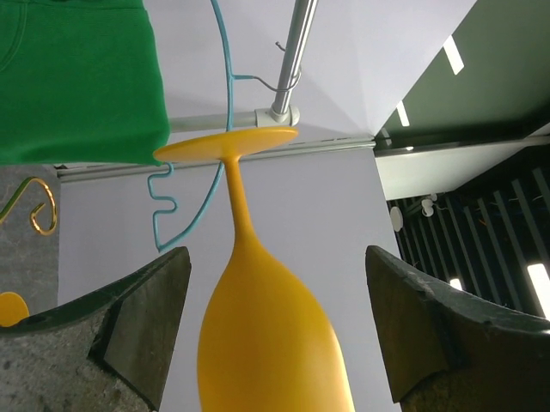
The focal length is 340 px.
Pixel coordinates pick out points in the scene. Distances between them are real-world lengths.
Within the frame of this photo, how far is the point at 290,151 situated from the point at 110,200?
54.8cm

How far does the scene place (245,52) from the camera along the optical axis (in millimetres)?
626

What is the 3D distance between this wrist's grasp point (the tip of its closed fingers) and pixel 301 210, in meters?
0.861

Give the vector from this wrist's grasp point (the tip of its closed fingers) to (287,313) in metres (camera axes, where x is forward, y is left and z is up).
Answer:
(0.006, -0.006, -0.031)

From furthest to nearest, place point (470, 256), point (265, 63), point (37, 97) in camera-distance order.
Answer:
point (470, 256), point (265, 63), point (37, 97)

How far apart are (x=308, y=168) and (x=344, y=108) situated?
0.759 ft

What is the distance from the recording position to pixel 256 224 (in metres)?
0.979

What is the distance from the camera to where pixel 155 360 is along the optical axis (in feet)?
0.348

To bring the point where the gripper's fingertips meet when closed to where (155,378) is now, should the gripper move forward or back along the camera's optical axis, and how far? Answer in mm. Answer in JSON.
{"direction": "back", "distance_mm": 44}

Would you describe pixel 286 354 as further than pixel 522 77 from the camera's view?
No

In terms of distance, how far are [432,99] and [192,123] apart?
1.418 metres

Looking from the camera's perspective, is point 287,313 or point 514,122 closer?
point 287,313

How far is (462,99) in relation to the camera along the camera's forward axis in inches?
60.74

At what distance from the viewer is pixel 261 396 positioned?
0.139m

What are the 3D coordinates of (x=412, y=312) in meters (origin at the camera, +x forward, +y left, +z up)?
(0.093, -0.037, -0.030)

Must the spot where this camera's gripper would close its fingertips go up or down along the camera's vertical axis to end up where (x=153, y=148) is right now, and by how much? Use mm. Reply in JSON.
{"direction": "up", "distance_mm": 83}

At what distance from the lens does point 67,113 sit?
33.6 cm

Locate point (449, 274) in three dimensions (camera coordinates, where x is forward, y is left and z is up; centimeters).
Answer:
(266.7, -135.1, -55.1)

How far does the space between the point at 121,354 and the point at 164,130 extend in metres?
0.328

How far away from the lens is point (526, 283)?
2.130m

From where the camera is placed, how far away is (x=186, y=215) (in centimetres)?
96.4

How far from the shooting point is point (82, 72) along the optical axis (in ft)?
1.067

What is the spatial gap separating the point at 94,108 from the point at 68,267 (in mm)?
709

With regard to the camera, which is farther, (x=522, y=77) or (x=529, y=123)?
(x=529, y=123)

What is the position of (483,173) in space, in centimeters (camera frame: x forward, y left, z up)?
(219.1, -133.8, 20.9)

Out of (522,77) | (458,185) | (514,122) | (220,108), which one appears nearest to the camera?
(220,108)

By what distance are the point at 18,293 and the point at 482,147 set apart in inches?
74.80
